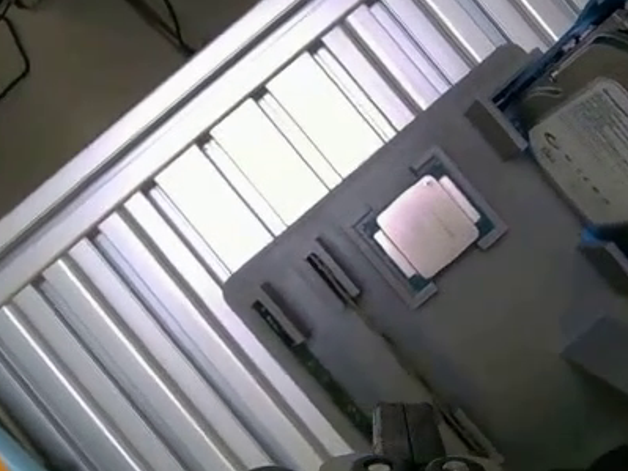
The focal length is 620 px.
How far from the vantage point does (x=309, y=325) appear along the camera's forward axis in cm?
33.1

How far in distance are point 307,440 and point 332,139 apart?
0.539 feet

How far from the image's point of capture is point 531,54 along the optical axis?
323 millimetres

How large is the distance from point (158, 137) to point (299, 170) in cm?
8.3

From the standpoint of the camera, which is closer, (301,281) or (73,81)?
(301,281)

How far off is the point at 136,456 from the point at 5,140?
108.2cm

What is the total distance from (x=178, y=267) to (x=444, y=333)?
149mm

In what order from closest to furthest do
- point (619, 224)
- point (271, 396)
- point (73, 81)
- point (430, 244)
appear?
point (619, 224)
point (430, 244)
point (271, 396)
point (73, 81)

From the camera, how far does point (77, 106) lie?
48.70 inches

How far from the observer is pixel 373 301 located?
32.8 cm

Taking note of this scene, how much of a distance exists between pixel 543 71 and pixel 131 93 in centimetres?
109.6

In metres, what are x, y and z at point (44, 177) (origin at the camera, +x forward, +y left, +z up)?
(1.240, 0.523, 0.114)

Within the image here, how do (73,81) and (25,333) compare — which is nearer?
(25,333)

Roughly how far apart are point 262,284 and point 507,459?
15.9cm

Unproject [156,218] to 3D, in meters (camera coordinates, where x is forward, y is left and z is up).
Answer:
(0.347, 0.086, 0.010)

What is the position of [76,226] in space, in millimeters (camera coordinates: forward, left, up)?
(350, 130, 5)

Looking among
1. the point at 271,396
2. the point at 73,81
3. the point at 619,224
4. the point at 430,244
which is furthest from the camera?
the point at 73,81

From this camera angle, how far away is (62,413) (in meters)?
0.354

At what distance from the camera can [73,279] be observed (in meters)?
0.350

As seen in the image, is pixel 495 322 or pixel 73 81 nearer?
pixel 495 322

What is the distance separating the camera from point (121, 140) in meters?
0.346

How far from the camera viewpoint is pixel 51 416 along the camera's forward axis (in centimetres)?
35.3

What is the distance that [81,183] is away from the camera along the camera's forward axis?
1.143 ft
